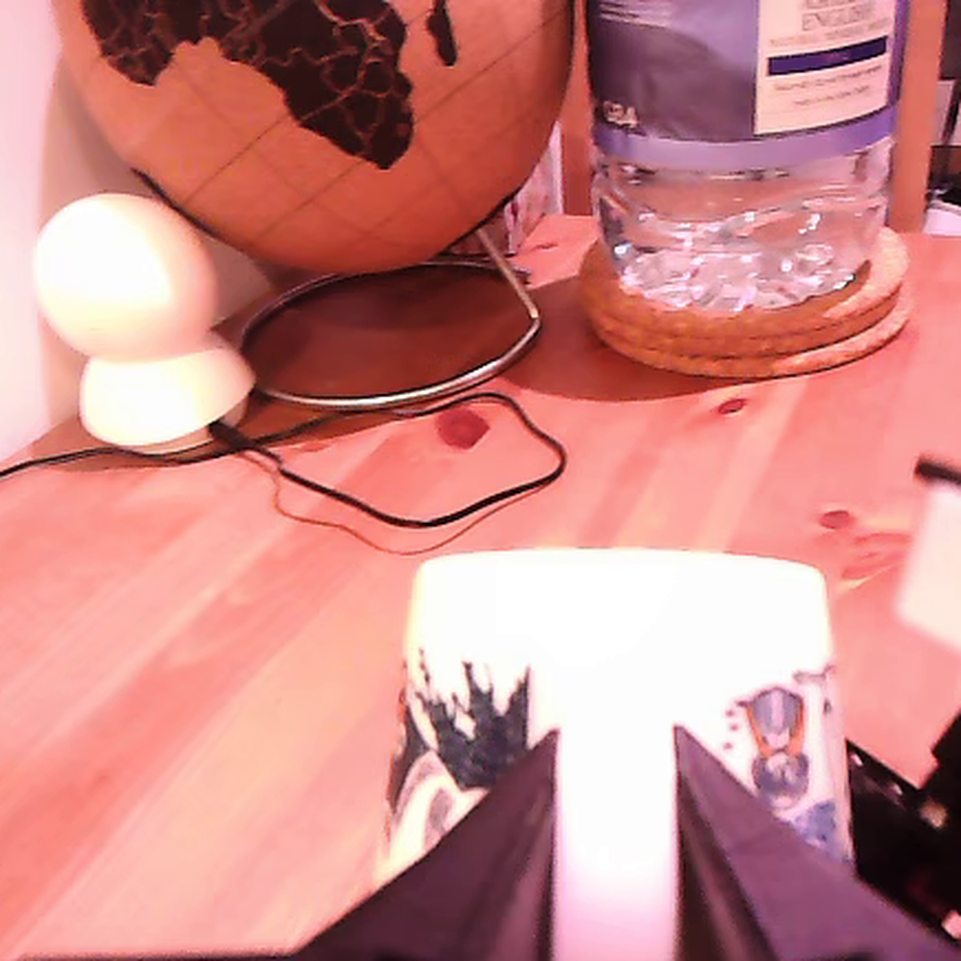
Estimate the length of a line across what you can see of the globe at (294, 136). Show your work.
Real size ≈ 20.7 cm
Opposite edges: (104, 136), (547, 136)
Apparent size = 547 − 104 = 443 px
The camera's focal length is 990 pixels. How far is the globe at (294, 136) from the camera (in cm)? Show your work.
Depth = focal length × real size / apparent size = 990 × 20.7 / 443 = 46.3 cm
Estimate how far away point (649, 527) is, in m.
0.430
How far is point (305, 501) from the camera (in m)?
0.470
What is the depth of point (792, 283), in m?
0.517
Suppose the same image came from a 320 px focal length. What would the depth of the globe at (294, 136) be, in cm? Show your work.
Depth = focal length × real size / apparent size = 320 × 20.7 / 443 = 15.0 cm
